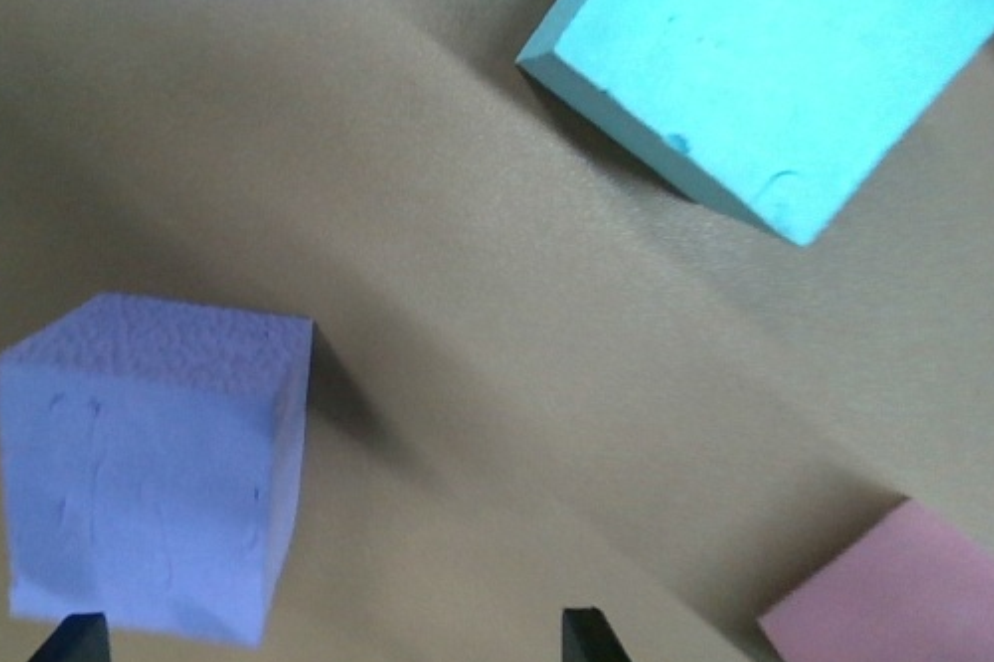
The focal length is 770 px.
After rotating this photo by 360 degrees, is the purple block at (152, 414) to the right or left of the pink block at (897, 637)?
Answer:
left
First claim: the pink block at (897, 637) is not nearer the camera than the light blue block at (766, 16). Second claim: the light blue block at (766, 16) is not nearer the camera than the pink block at (897, 637). Which is mistaken, the first claim or the second claim?
Answer:
the second claim
If you edit the photo so the light blue block at (766, 16) and the purple block at (152, 414) trade places, would the light blue block at (766, 16) then be on the right or left of the purple block at (152, 414)?
Answer:
left
If you pan a magnifier upward starting at the photo's bottom edge, which of the light blue block at (766, 16) or the pink block at (897, 637) does it pass over first?
Answer:
the pink block
Which of the light blue block at (766, 16) or the pink block at (897, 637) would a ball rolled straight from the camera at constant speed take longer to hit, if aimed at each in turn?
Answer:
the pink block
If the gripper moved sideways into the pink block at (897, 637), which side of the gripper, left or right, would trail behind the contact, as the camera sees it?
Answer:
left
